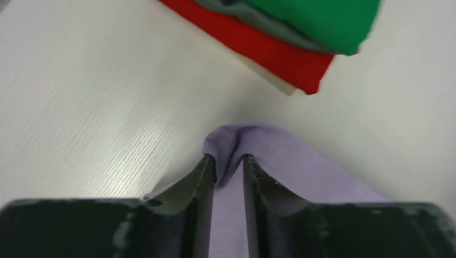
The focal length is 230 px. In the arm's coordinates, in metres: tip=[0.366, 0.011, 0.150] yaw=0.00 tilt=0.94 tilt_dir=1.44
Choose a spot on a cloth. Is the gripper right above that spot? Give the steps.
Cloth: at (298, 64)
Where the gripper would land: (210, 150)
Offset right in the picture ≈ 0.090 m
Offset up in the picture ≈ 0.093 m
Picture right, in the arm's axes = (cos(yaw), sin(yaw)) = (cos(0.00), sin(0.00)) = (1.000, 0.000)
Picture up, in the arm's axes = (-sin(yaw), cos(yaw)) = (0.000, 1.000)
Move = offset right * picture right + offset up * picture up = 0.090 * (1.000, 0.000) + 0.093 * (0.000, 1.000) = (0.090, 0.093) m
Goal = tip + move = (0.366, 0.011) + (0.090, 0.093) = (0.456, 0.104) m
Distance to move = sqrt(0.090^2 + 0.093^2) = 0.129 m
Lined up (within 0.02 m)? 0.129 >= 0.02, so no
